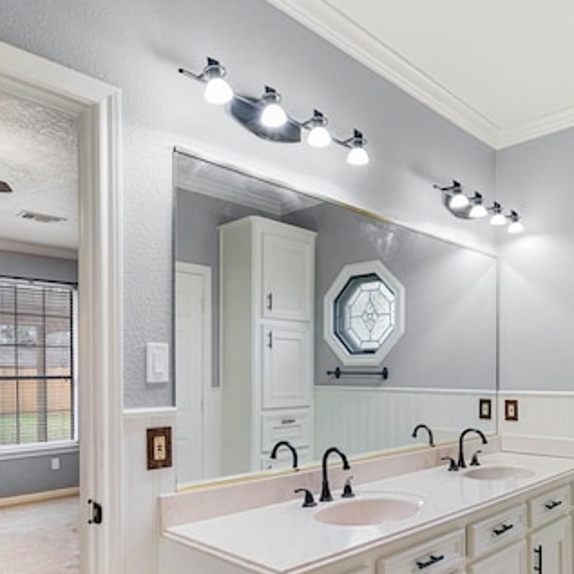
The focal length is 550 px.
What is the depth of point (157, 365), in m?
1.695
